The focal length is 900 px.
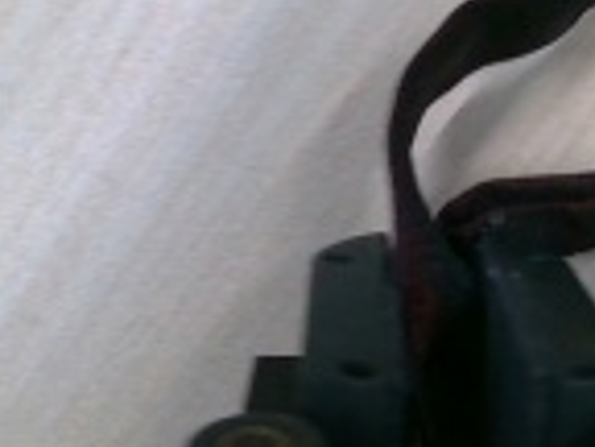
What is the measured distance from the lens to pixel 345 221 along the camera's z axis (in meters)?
0.11

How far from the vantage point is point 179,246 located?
4.58 inches

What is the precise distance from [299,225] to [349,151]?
0.01 metres

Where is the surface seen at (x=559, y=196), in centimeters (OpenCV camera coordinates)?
(3.0, -0.3, 10.0)

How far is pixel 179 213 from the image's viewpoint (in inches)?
4.59

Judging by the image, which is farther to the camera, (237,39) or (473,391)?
(237,39)

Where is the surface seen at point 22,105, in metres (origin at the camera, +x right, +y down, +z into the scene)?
(-0.035, -0.015, 0.121)

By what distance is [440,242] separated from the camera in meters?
0.10

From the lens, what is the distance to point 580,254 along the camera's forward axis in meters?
0.10

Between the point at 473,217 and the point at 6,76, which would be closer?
the point at 473,217

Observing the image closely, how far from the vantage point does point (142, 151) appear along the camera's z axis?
11.8 cm

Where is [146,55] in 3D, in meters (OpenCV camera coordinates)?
(-0.019, -0.021, 0.119)

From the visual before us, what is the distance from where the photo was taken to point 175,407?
0.12 m

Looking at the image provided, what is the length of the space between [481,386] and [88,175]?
58 mm

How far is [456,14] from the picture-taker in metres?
0.11

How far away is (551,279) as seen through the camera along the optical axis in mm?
91

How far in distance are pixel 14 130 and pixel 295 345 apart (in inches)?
1.81

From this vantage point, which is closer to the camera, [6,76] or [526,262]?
[526,262]

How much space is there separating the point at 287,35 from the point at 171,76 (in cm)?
1.6

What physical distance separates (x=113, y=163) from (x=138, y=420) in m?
0.03
